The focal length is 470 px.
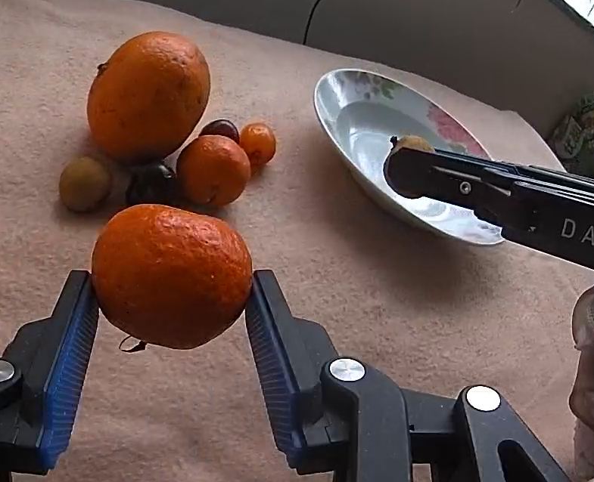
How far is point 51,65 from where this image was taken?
0.248m

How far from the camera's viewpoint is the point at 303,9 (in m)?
0.535

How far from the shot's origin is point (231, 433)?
16.5 cm

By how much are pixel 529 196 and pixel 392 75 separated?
0.379 m

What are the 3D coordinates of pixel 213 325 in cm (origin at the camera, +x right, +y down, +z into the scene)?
(-1.9, 2.0, 10.6)

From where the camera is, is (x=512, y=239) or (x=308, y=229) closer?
(x=512, y=239)

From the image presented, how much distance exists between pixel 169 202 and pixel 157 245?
0.122 meters

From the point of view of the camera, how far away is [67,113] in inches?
9.13

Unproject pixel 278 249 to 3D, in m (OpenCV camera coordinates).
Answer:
(-0.009, 0.004, 0.238)

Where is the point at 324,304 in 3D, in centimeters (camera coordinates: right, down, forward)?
(1.4, 3.1, 22.9)

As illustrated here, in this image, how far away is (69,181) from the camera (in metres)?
0.186

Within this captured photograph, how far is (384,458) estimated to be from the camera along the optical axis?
0.213 feet

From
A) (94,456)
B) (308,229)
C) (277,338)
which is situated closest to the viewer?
(277,338)

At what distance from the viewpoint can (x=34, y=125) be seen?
213 millimetres

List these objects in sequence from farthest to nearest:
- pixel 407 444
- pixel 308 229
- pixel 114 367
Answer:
pixel 308 229 → pixel 114 367 → pixel 407 444

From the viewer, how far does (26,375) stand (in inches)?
2.79

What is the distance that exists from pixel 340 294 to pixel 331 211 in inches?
2.42

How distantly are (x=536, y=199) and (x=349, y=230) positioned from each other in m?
0.149

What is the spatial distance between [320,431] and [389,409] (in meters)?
0.012

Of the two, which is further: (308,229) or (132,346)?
(308,229)

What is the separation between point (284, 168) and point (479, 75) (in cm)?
59.4

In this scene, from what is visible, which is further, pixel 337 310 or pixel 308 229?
pixel 308 229

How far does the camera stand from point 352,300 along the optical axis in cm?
23.8
